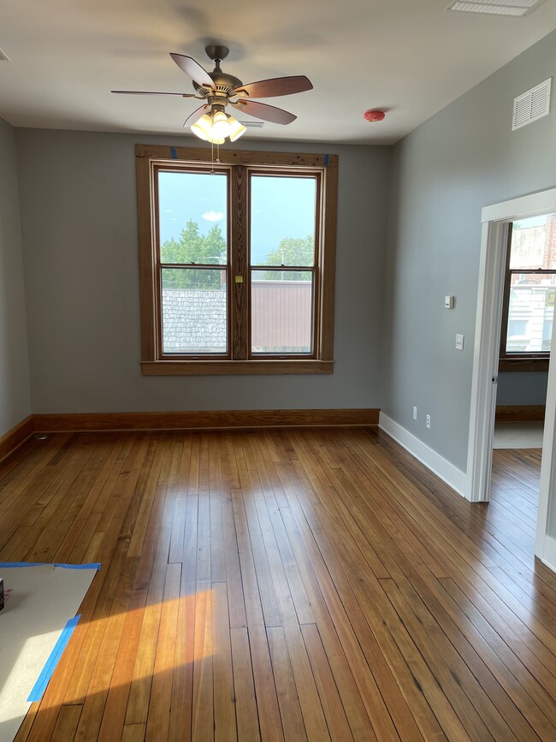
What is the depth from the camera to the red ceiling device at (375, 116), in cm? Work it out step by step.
Opposite edges: (363, 117), (385, 114)
Actual size parallel to the image plane ≈ 18.6 cm
Apparent size = sqrt((385 - 363)^2 + (117 - 114)^2) = 22 px
Focal length ≈ 520 px
Depth = focal length * actual size / apparent size = 520 * 18.6 / 22 = 439.6 cm
